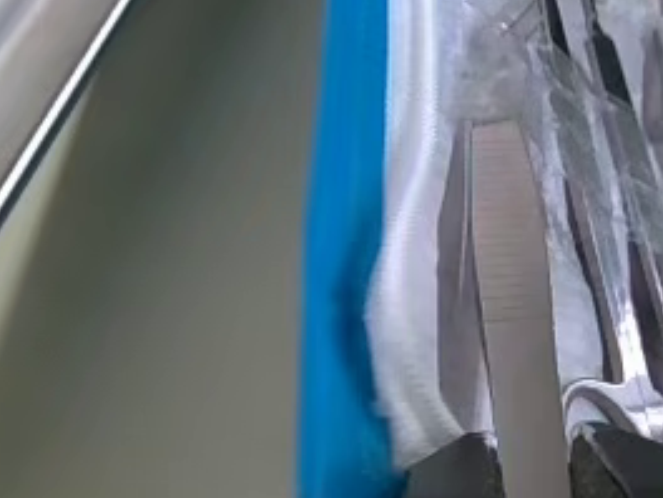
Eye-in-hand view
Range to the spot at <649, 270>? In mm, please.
It's roughly 170 millimeters from the lens.
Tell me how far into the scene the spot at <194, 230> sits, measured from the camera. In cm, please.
The spot at <194, 230> sits about 16.0 centimeters away.
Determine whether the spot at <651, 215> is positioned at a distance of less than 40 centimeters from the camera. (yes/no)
yes
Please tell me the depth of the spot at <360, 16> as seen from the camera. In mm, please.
137 millimeters or so.
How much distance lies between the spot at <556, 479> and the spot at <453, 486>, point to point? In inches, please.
~0.8 inches
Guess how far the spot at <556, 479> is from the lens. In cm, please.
The camera is 9.7 centimeters from the spot at <556, 479>.
